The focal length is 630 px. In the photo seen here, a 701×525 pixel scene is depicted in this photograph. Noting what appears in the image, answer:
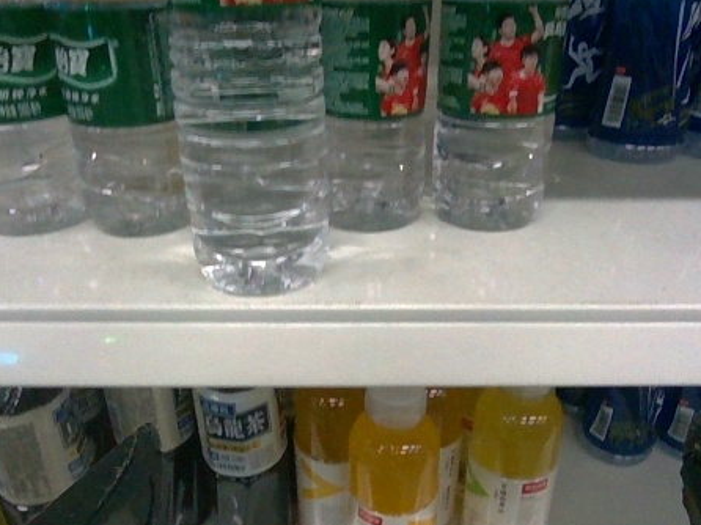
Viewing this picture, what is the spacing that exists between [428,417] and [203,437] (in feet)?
0.527

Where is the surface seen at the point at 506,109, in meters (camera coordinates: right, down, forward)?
(0.077, -0.075, 0.314)

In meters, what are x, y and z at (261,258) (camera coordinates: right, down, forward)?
(-0.039, -0.001, 0.278)

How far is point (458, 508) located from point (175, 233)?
0.346 m

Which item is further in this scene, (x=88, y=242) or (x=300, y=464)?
(x=300, y=464)

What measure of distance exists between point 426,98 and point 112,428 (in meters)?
0.339

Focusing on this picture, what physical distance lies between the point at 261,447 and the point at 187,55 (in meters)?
0.289

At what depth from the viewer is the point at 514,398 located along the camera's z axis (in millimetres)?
433

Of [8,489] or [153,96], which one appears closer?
[153,96]

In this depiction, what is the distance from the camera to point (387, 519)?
412 mm

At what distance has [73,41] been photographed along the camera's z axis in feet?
0.973

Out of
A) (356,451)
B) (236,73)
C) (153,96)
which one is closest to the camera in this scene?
(236,73)

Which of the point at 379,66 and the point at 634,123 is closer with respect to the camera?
the point at 379,66

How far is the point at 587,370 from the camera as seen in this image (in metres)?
0.272

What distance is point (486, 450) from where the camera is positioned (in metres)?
0.443

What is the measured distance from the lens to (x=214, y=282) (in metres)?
0.288

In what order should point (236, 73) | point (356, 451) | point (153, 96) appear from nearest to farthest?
point (236, 73), point (153, 96), point (356, 451)

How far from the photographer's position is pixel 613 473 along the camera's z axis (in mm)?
578

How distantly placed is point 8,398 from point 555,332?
346 mm

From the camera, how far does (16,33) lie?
30.8cm

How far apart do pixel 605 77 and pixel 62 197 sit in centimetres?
37.5

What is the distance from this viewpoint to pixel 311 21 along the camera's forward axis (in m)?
0.244

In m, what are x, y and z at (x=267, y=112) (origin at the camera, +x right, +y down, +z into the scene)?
(-0.032, -0.058, 0.248)
